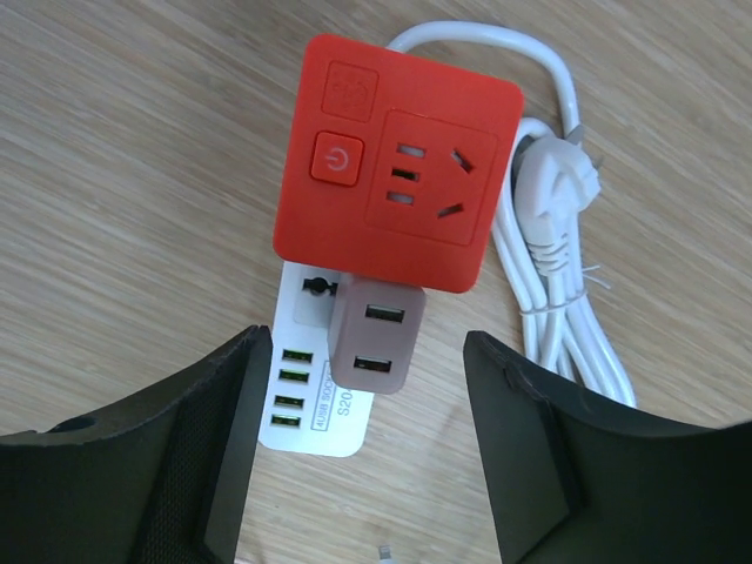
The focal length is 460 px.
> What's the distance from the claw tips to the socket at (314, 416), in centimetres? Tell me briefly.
The socket at (314, 416) is located 7.1 centimetres from the end effector's fingertips.
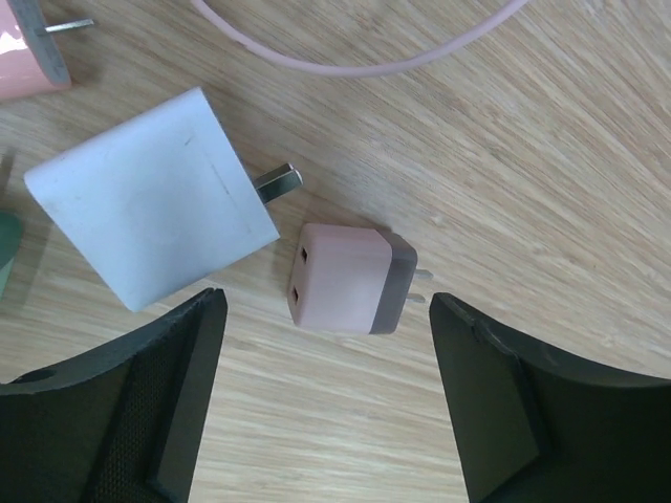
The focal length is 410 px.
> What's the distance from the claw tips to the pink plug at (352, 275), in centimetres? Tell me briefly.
The pink plug at (352, 275) is located 1.7 centimetres from the end effector's fingertips.
